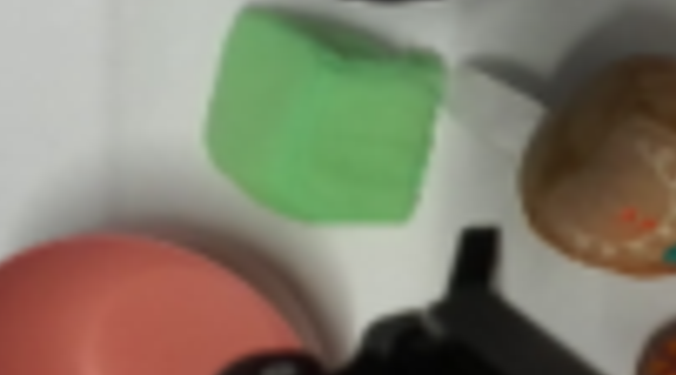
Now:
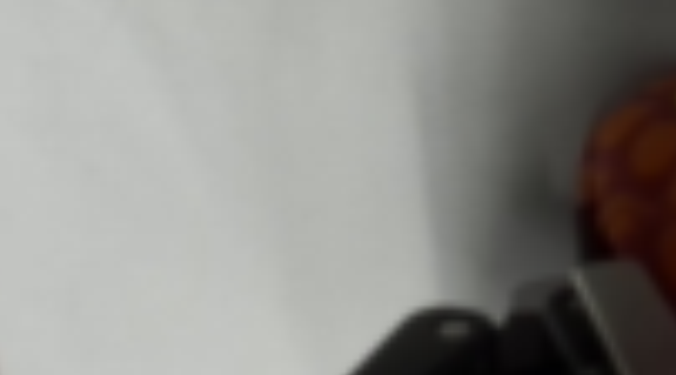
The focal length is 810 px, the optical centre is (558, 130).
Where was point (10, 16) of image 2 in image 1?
[417, 256]
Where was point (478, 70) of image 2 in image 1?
[601, 303]
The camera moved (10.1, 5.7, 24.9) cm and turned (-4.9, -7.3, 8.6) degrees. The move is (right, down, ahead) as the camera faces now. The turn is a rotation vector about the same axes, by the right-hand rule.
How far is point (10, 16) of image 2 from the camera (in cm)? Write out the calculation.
Same point in image 1: (417, 256)
Lens distortion: small
With the camera's turn undone = (417, 256) rotated by (4.9, 7.3, -8.6) degrees = (537, 196)
Parallax in x = 537 - 10 = 527 px
Pixels from centre = 537 - 558 = -21 px
Depth = (focal length * move right - pixels from centre * move ahead) / parallax = (810 * 10.1 - (-21) * 24.9) / 527 = (8181 - (-522.9)) / 527 = 8703.9 / 527 = 16.5 cm
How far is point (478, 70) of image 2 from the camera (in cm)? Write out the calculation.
Same point in image 1: (601, 303)
Lens distortion: small
With the camera's turn undone = (601, 303) rotated by (4.9, 7.3, -8.6) degrees = (725, 218)
Parallax in x = 725 - 478 = 247 px
Pixels from centre = 725 - 558 = 167 px
Depth = (focal length * move right - pixels from centre * move ahead) / parallax = (810 * 10.1 - 167 * 24.9) / 247 = (8181 - 4158.3) / 247 = 4022.7 / 247 = 16.3 cm
